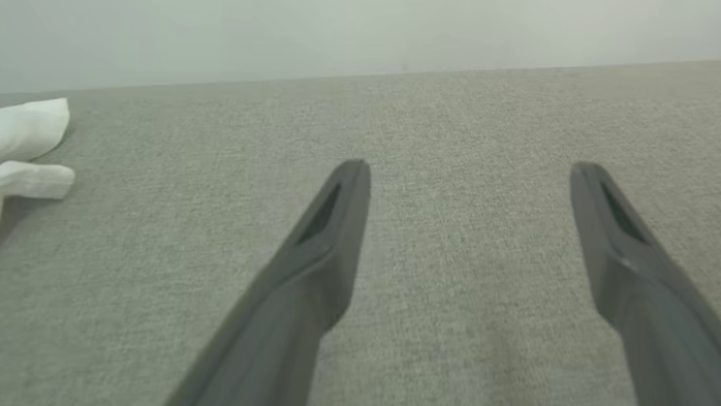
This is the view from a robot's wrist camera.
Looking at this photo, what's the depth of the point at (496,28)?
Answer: 0.489 meters
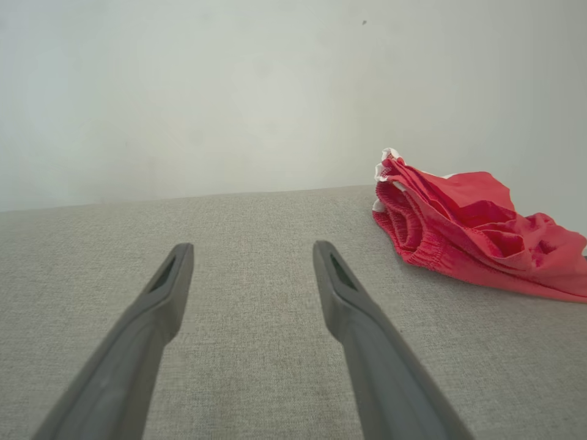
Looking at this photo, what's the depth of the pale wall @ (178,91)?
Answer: 0.506 meters
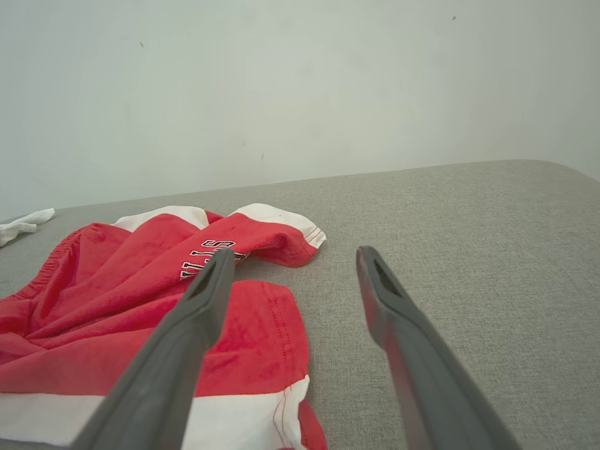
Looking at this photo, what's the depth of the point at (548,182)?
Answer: 0.386 meters
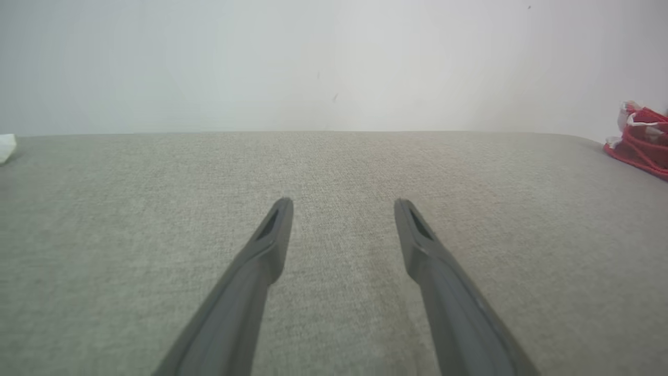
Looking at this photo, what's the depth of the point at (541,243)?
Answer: 0.144 meters
